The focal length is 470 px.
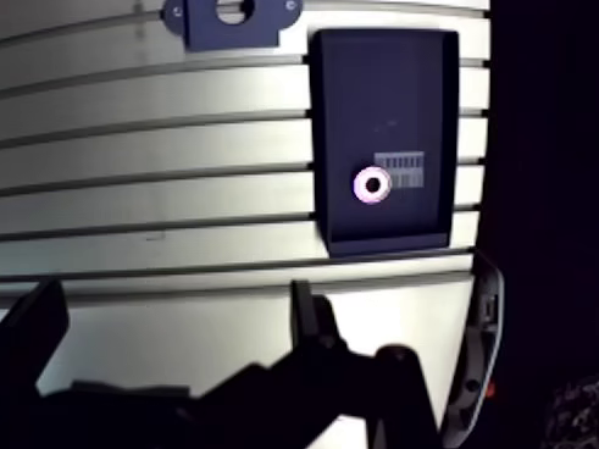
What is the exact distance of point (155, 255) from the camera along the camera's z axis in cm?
45.0

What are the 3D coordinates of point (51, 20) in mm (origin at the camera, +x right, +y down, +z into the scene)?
(-220, -189, 352)

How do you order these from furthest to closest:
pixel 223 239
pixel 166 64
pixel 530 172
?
pixel 530 172
pixel 223 239
pixel 166 64

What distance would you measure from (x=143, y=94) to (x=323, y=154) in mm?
170

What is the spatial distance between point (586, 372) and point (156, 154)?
237.0 cm

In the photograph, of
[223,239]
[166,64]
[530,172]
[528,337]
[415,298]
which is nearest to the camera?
[166,64]

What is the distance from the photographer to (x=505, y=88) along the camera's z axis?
1396 millimetres

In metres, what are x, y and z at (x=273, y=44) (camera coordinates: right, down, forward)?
(-0.019, -0.150, 0.369)

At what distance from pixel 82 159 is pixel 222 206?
143mm

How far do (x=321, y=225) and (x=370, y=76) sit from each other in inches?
5.82

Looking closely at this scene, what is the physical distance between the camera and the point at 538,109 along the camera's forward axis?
1435 mm

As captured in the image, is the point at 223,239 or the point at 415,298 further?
the point at 415,298

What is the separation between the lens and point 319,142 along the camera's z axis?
421 mm

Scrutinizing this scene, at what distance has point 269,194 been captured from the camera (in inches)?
17.38

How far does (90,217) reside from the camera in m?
0.427

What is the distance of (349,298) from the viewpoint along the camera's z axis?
19.15 inches

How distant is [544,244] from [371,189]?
1493mm

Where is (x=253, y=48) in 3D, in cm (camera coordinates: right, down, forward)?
(-3.7, -14.6, 36.8)

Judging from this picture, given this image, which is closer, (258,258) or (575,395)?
(258,258)

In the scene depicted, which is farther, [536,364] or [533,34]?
[536,364]

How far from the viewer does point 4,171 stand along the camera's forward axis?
15.62 inches

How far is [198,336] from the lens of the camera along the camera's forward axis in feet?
1.580

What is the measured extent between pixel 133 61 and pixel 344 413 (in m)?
0.360
